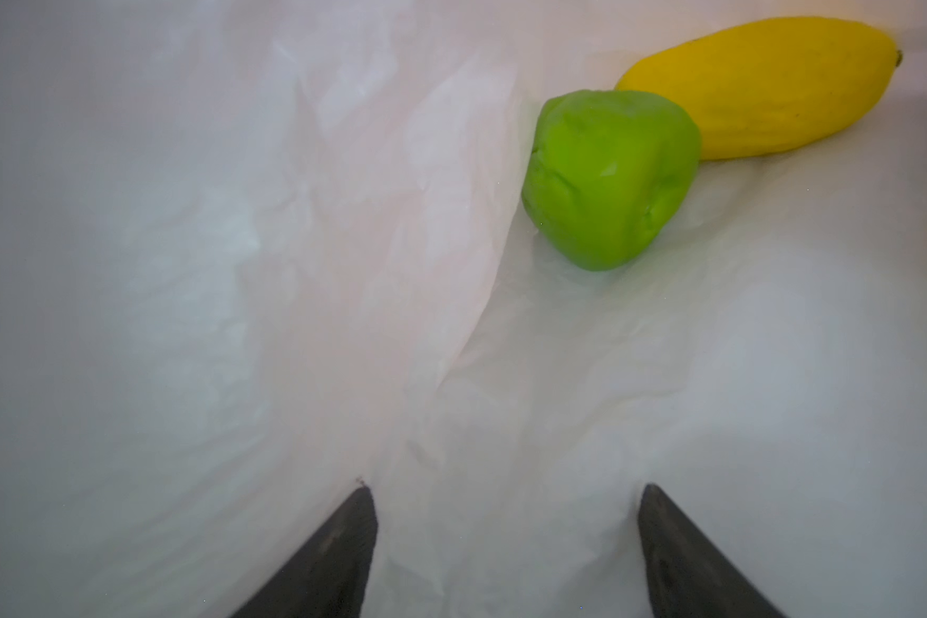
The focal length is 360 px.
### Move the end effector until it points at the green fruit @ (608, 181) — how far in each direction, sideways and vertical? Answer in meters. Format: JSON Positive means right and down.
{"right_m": 0.042, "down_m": -0.065}

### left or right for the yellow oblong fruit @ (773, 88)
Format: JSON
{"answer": "right"}

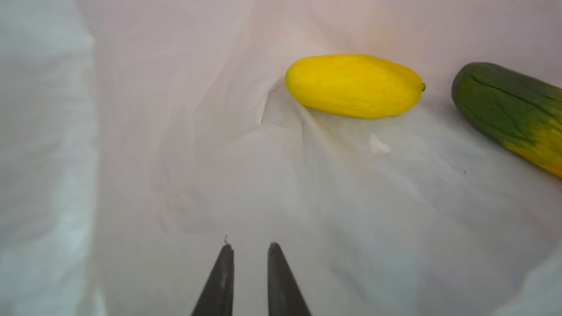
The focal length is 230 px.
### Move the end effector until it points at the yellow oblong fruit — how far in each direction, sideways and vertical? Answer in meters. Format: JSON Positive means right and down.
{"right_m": 0.088, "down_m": -0.028}

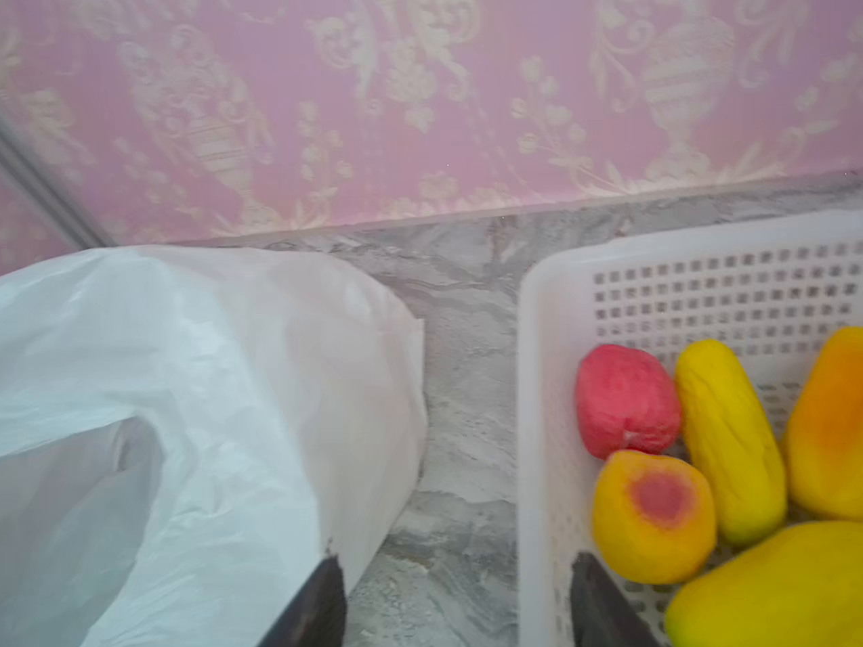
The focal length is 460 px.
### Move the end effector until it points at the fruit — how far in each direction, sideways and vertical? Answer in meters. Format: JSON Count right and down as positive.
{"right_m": 0.155, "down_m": 0.110}

